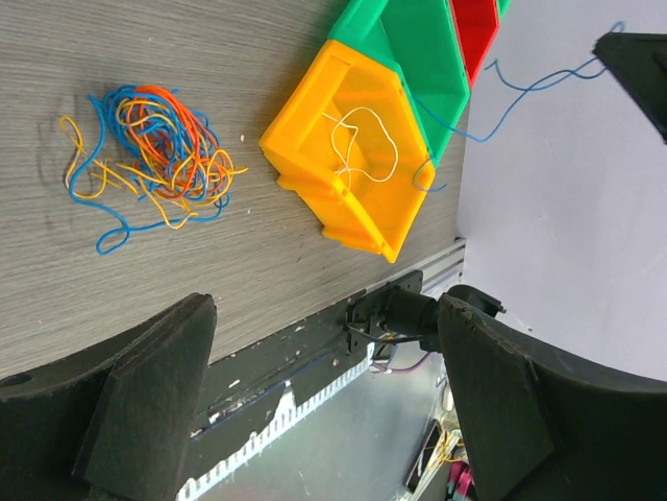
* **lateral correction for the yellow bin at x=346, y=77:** right by 16 mm
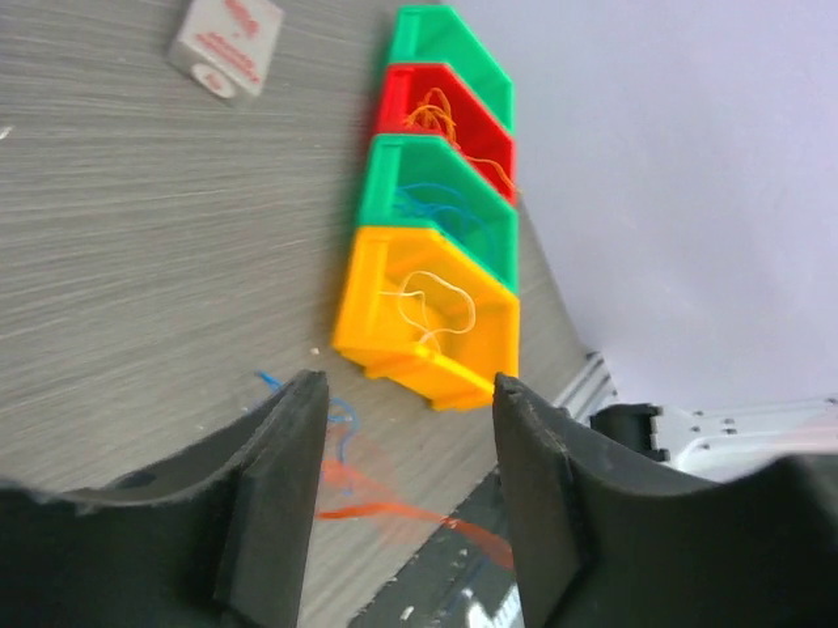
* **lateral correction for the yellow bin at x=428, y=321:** right by 14 mm
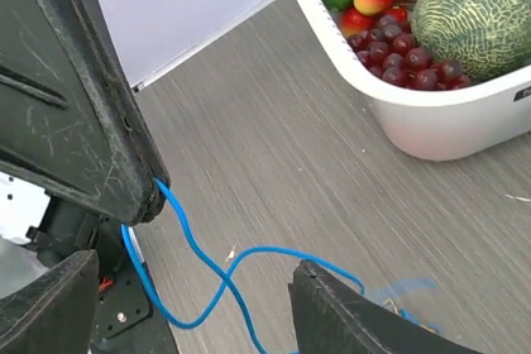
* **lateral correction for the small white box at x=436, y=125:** right by 208 mm
